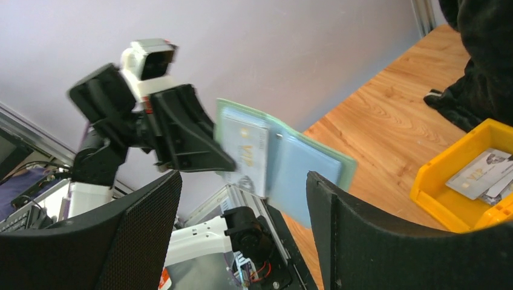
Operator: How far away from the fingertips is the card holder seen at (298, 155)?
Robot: 10.3 centimetres
